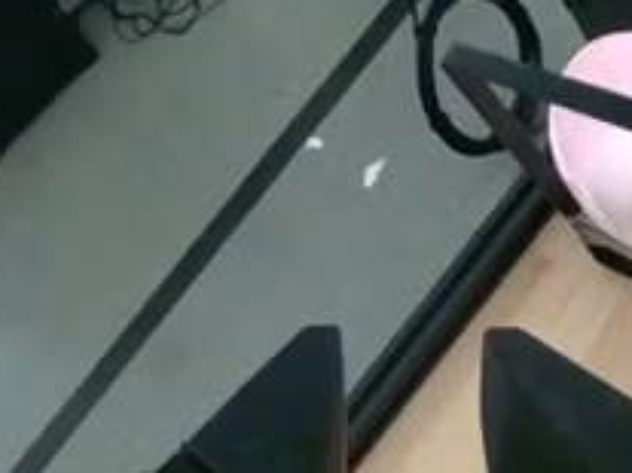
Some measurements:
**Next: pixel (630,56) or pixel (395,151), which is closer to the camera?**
pixel (630,56)

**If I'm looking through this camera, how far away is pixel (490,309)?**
53 cm

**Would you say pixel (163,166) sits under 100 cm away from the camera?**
no

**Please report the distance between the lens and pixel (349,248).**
171 cm

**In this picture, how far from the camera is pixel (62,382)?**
195 cm

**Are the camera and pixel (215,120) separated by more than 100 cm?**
yes

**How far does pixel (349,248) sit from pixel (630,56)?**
127 cm

